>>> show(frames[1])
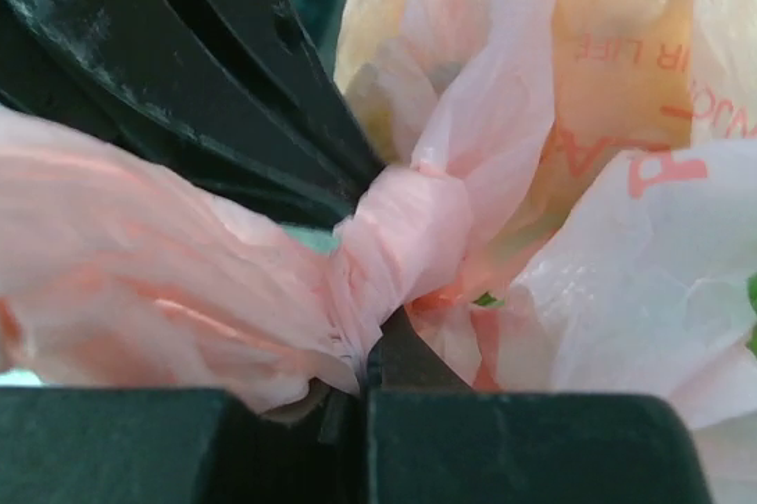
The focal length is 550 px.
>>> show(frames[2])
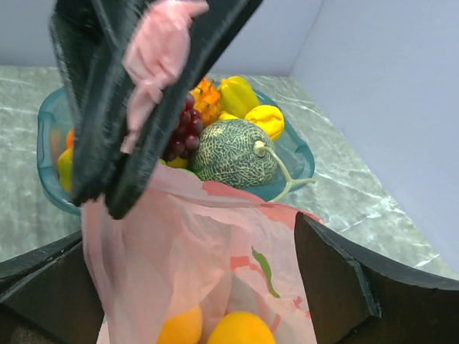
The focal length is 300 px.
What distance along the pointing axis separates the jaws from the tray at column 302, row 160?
23.5 centimetres

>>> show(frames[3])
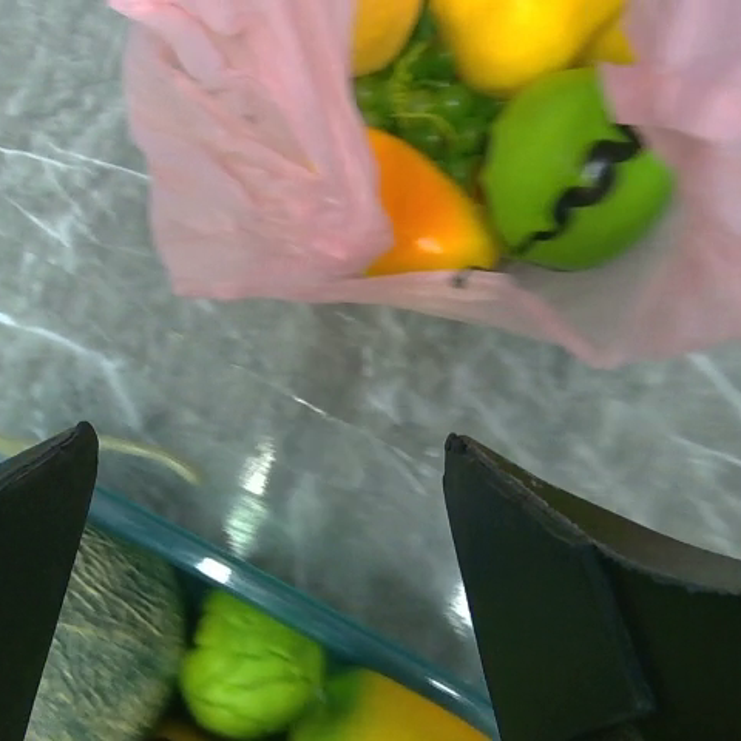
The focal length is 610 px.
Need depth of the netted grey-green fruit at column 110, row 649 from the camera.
23.4 centimetres

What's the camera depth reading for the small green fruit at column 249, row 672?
25.8 centimetres

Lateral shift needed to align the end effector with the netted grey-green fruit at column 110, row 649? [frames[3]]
Left: 6.5 centimetres

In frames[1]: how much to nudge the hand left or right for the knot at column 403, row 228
Right: 0.8 centimetres

